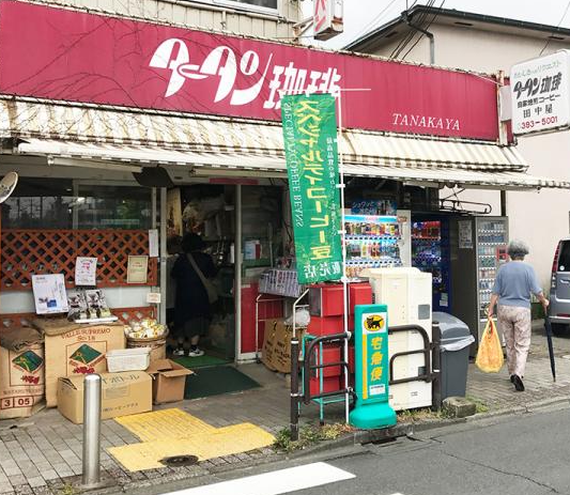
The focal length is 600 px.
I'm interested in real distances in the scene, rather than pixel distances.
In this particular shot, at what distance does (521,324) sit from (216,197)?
4810 millimetres

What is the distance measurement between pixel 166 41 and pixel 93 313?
363 centimetres

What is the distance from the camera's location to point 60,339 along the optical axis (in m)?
7.02

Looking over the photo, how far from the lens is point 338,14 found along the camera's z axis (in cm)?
829

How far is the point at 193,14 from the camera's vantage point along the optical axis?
842cm

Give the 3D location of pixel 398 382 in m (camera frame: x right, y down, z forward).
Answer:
(1.22, 1.45, 6.49)

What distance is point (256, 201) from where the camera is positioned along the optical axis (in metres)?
9.24

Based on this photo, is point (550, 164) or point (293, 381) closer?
point (293, 381)

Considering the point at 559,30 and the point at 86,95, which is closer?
the point at 86,95

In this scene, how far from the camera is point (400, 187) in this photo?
31.4ft

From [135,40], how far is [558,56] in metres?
6.67

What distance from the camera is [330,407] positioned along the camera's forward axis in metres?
6.90

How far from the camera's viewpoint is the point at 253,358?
9.08 meters

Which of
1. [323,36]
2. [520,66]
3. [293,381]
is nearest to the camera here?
[293,381]

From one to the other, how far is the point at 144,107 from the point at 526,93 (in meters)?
6.59

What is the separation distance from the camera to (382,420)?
612 cm

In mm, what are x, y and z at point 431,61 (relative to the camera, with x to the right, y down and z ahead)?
(3434, -4364, 14063)

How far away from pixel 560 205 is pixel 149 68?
11879mm

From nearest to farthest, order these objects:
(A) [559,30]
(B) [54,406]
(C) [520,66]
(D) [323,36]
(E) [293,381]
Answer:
1. (E) [293,381]
2. (B) [54,406]
3. (D) [323,36]
4. (C) [520,66]
5. (A) [559,30]

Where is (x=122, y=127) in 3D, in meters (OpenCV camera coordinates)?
(-1.94, -1.43, 7.10)

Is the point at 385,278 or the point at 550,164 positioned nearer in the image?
the point at 385,278

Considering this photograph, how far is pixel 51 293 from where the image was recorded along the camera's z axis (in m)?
7.45

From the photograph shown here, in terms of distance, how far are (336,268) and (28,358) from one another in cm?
370
